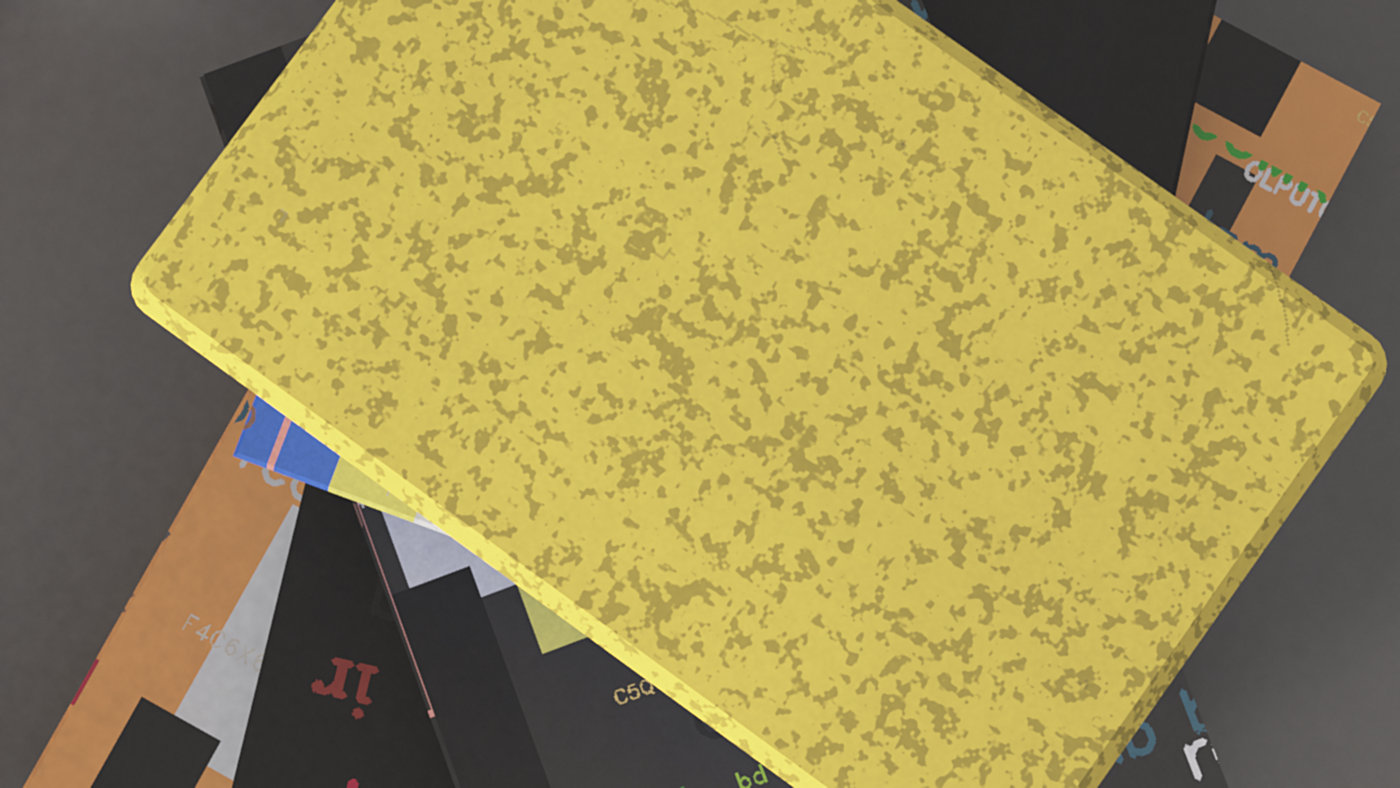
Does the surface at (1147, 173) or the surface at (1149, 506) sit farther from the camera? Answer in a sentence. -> Comparing the surface at (1149, 506) and the surface at (1147, 173), the more distant object is the surface at (1147, 173).
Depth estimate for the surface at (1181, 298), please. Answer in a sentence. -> The picture puts the surface at (1181, 298) at a depth of 23.3 cm.
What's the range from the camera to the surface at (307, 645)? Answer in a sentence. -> Seen from the camera, the surface at (307, 645) lies at a depth of 41.9 cm.
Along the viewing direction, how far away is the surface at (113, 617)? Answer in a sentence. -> Judging by eye, the surface at (113, 617) is 44.8 cm from the camera.
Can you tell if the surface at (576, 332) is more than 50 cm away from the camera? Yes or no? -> no
